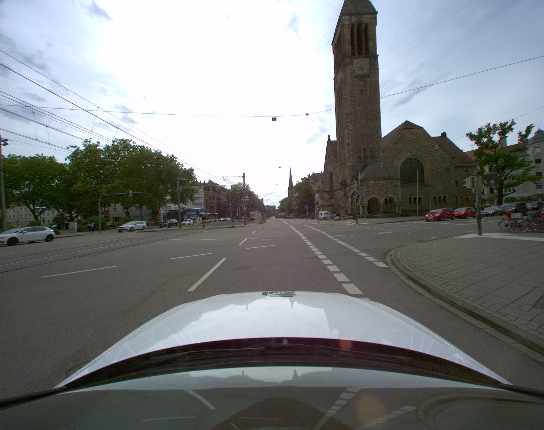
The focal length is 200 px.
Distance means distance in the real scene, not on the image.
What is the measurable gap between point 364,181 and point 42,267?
3791cm

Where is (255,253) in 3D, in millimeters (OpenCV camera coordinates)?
(-771, 1513, 7787)

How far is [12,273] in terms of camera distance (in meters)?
5.78

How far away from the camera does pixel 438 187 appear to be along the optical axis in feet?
141

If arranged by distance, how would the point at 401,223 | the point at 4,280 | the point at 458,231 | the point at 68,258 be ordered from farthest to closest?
the point at 401,223
the point at 458,231
the point at 68,258
the point at 4,280

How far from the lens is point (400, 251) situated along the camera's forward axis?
23.3 ft

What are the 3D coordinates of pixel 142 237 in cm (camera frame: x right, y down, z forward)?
(-1038, 186, 1585)

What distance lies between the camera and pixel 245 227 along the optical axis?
24014 mm

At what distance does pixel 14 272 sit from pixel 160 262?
3917mm

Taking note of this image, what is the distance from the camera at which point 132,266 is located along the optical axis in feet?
20.5

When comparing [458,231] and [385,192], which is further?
[385,192]

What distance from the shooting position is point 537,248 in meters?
6.18

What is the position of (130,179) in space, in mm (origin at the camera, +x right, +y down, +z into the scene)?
(-32292, -7534, 45349)

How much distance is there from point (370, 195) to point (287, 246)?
103 feet

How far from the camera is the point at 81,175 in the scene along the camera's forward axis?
5585cm

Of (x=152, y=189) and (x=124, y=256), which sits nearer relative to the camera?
(x=124, y=256)

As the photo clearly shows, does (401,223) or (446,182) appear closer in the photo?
(401,223)

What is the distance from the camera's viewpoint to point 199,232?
60.9 ft

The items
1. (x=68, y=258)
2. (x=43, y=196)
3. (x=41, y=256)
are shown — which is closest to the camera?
(x=68, y=258)

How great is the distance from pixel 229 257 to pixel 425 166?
50.7m

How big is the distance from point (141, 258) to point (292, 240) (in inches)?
270

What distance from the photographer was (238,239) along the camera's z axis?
1229cm

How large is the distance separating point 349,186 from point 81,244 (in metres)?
40.3
